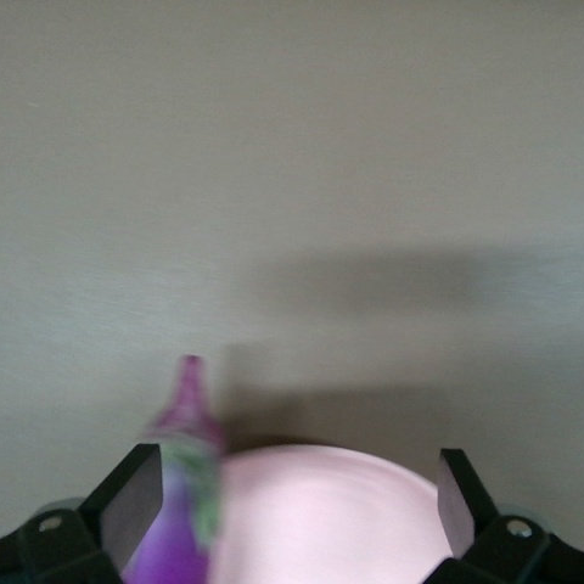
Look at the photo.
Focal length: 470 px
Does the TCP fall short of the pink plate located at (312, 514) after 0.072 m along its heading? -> Nope.
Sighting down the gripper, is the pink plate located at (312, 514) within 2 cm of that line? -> Nope.
